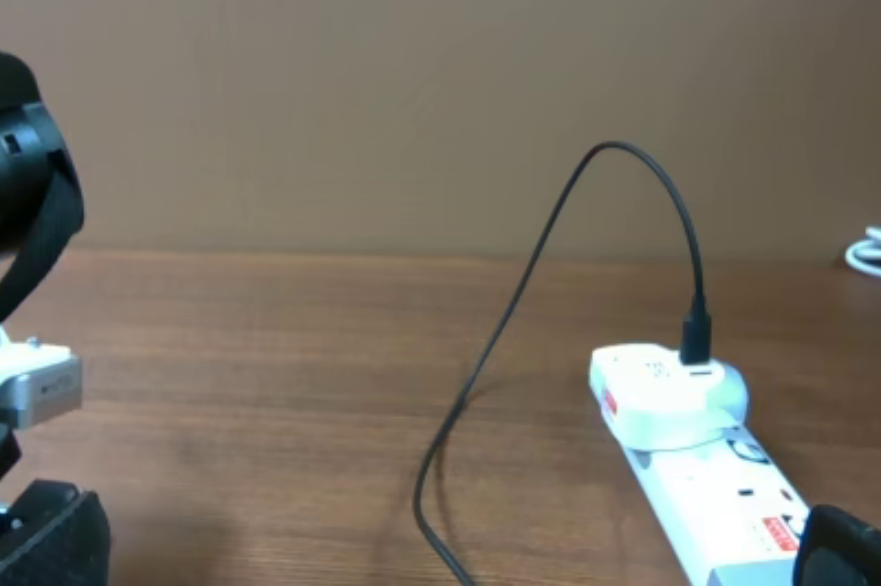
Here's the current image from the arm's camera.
Operator: After a 12 cm push forward along its pointing axis, is the end effector still shy of the socket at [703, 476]?
Robot: yep
Operator: The gripper needs to line up with the socket; what side-to-side move does that take? Tell me briefly.
Robot: Close to 11.9 cm to the right.
